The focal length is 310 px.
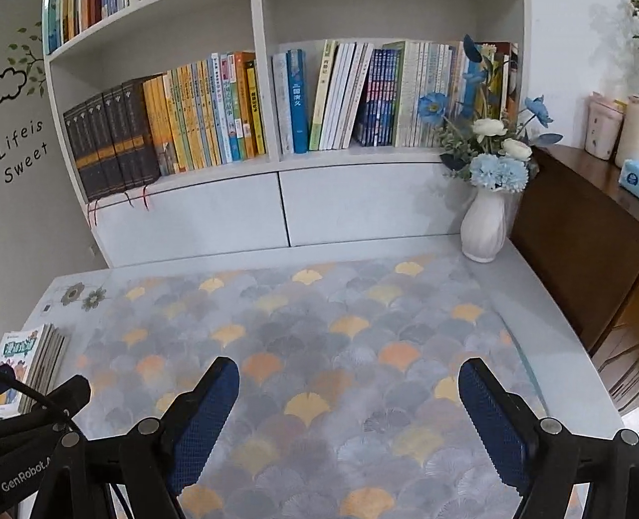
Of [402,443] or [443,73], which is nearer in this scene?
[402,443]

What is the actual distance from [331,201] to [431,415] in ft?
1.412

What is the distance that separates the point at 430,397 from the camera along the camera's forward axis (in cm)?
33.8

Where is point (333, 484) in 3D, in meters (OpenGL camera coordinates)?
(0.009, -0.241, -0.269)

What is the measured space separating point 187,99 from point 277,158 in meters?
0.227

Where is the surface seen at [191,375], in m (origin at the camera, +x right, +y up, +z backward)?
(-0.190, -0.166, -0.403)

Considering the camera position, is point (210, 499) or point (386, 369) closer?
point (210, 499)

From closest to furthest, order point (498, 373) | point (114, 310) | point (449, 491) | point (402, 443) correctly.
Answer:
point (449, 491)
point (402, 443)
point (498, 373)
point (114, 310)

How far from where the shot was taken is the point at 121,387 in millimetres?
386

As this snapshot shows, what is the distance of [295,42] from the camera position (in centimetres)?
56.5

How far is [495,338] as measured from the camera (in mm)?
396

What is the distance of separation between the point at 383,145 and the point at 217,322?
457 millimetres

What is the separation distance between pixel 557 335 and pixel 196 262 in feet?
2.363

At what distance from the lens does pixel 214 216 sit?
0.618 metres

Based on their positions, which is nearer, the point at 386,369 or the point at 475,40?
the point at 386,369

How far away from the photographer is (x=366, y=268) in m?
0.571

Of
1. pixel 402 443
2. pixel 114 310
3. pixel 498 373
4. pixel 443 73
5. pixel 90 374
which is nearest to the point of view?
pixel 402 443

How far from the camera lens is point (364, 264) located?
0.582 metres

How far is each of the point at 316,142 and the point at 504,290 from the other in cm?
45.2

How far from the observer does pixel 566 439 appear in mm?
49

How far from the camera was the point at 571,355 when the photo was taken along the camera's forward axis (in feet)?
1.127

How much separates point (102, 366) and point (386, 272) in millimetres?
547

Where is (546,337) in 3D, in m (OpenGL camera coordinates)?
(0.357, -0.121, -0.382)
